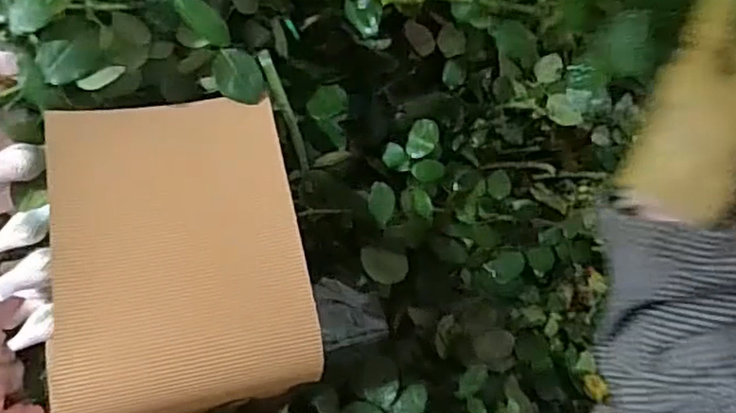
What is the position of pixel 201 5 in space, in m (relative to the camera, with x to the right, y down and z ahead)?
(-0.163, -0.197, 0.620)

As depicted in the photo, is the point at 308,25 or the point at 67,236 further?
the point at 308,25

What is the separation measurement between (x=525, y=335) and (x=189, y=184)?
0.425 m

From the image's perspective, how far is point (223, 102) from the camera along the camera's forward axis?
0.636m

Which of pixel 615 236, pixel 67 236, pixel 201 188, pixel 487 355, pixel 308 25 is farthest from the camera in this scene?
pixel 487 355

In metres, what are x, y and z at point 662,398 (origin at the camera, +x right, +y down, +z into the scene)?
(0.183, 0.120, 0.432)

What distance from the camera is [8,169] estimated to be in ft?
2.001

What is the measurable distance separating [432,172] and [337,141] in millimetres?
112

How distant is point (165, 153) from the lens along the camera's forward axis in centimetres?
61.0

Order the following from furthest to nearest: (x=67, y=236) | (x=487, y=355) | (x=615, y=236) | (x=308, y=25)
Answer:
(x=487, y=355), (x=308, y=25), (x=67, y=236), (x=615, y=236)

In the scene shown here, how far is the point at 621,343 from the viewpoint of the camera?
0.457 m

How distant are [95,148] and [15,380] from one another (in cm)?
29.3

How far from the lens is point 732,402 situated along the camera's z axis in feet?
1.346

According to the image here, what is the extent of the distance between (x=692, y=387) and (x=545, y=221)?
1.165 ft

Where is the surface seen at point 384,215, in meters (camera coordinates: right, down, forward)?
(0.016, 0.009, 0.682)

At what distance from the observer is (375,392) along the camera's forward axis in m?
0.654

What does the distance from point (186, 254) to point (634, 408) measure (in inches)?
14.74

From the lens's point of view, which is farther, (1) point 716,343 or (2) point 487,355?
(2) point 487,355

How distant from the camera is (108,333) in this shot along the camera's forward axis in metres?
0.551

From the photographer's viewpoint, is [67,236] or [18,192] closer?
[67,236]

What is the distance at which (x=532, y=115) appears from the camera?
32.84 inches

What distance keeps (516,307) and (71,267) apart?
19.04 inches

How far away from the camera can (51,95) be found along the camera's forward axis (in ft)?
1.962
